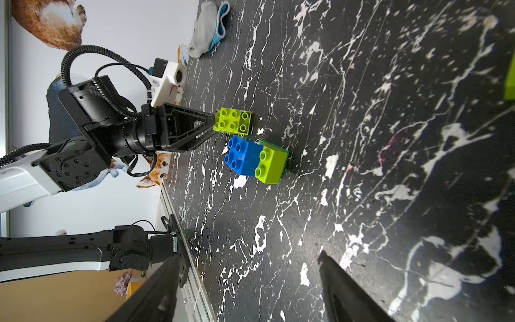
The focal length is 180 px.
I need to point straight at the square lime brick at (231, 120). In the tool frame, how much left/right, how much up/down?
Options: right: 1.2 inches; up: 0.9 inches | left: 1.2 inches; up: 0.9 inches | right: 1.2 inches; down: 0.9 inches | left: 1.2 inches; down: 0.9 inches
left: 1.2 inches; up: 0.9 inches
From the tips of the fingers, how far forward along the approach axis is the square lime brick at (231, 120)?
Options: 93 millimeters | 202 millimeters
202 millimeters
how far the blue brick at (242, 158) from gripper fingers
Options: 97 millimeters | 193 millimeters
97 millimeters
